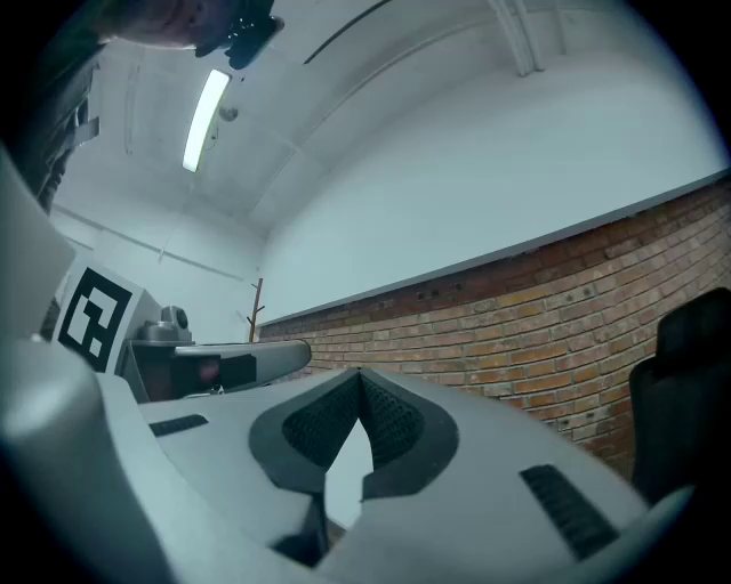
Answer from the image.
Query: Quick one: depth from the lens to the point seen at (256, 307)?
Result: 1.312 m
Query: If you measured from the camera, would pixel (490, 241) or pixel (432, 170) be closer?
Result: pixel (490, 241)
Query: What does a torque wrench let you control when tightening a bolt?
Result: It lets you control how much twisting force is applied to the bolt.
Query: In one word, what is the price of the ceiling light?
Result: Unknown
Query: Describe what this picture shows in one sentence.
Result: A fisheye view past a pale gripper with dark textured jaws shows a room with a white and brick wall, a lit ceiling light, a black chair-like shape and a black-and-white square marker.
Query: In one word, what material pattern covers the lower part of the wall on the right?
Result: Brick
